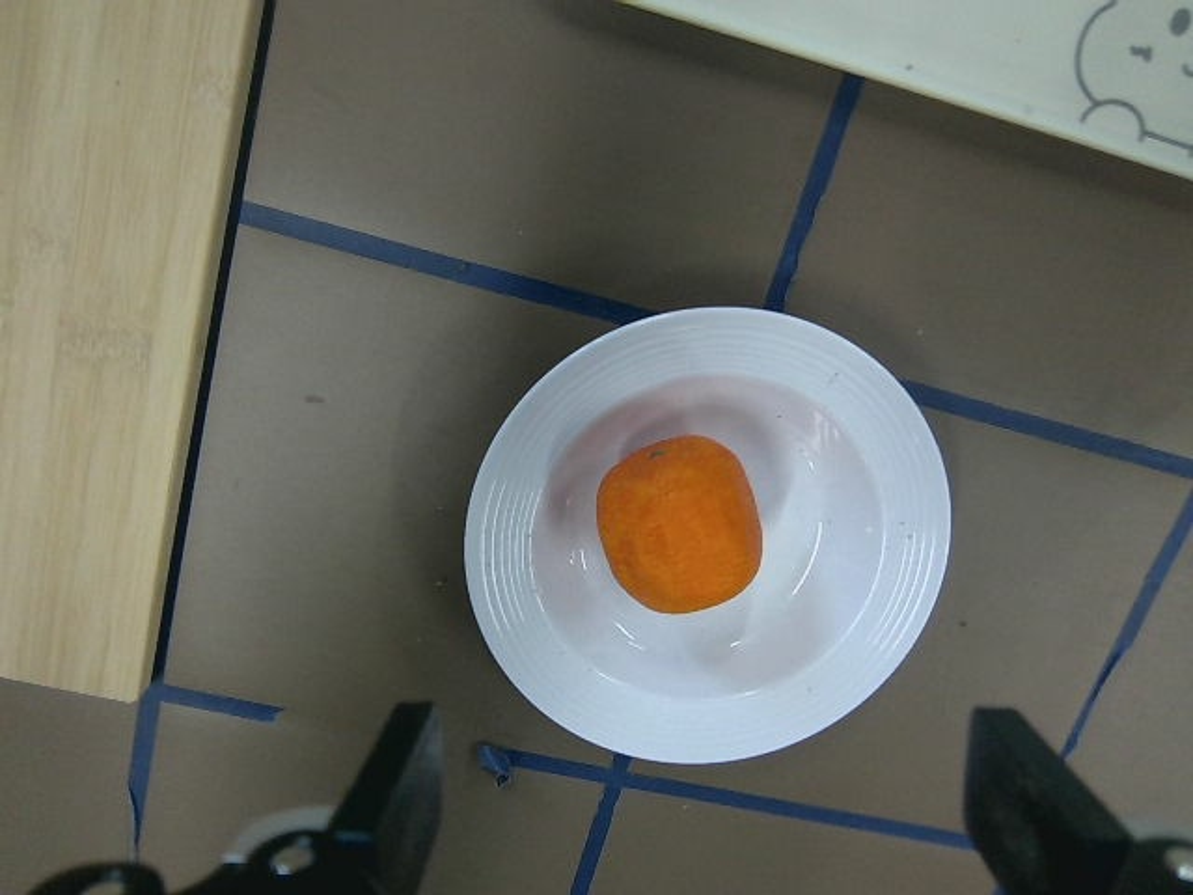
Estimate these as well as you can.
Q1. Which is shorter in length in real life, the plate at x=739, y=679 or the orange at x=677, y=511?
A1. the orange

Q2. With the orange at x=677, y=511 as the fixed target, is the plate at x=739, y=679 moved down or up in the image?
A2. up

